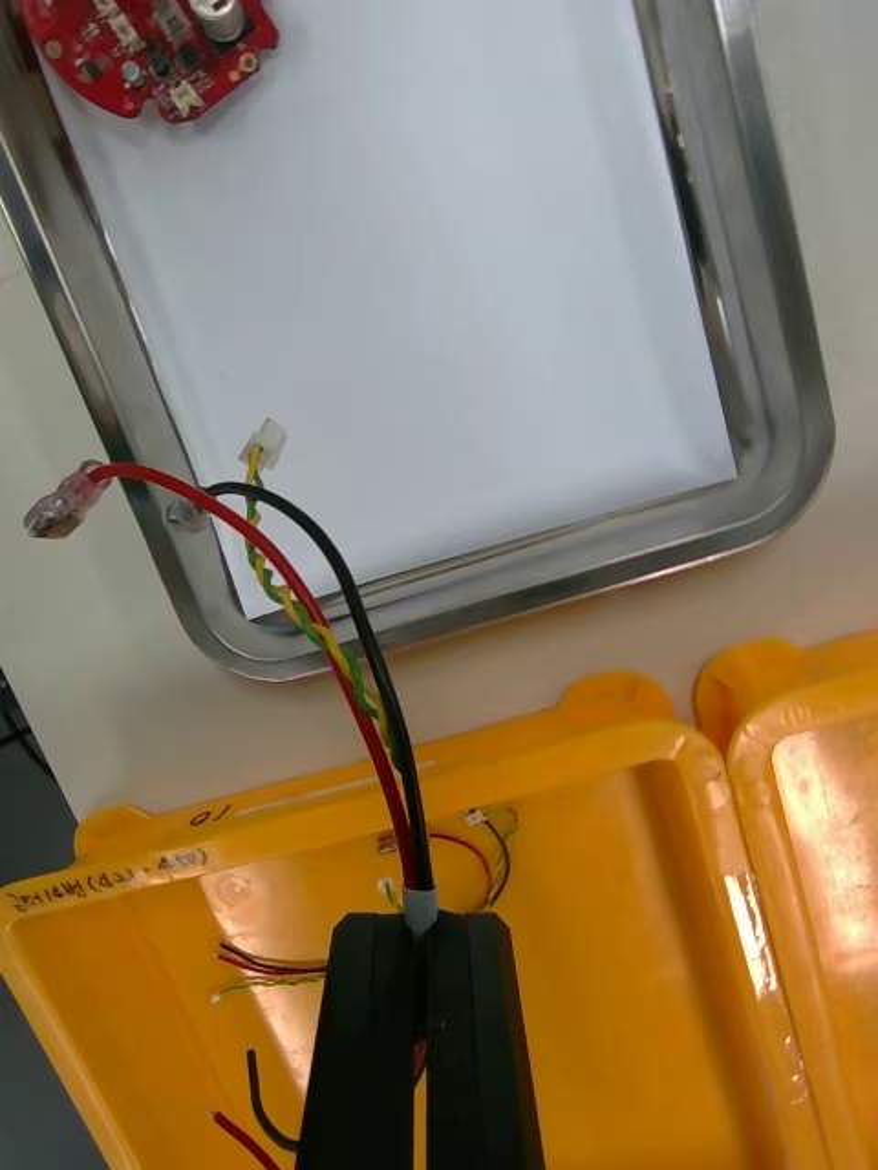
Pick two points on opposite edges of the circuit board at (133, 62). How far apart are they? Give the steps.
True span ≈ 7.5 cm
Edges: (48, 62), (260, 62)
Span in the image = 260 - 48 = 212 px
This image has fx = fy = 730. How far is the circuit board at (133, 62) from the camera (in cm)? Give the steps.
Depth = focal length × true span / span in the image = 730 × 7.5 / 212 = 25.8 cm
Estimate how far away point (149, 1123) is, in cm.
33.7
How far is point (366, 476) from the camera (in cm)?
29.7
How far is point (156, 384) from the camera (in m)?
0.29
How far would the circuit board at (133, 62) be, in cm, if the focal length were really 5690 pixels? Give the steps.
Depth = focal length × true span / span in the image = 5690 × 7.5 / 212 = 201.3 cm
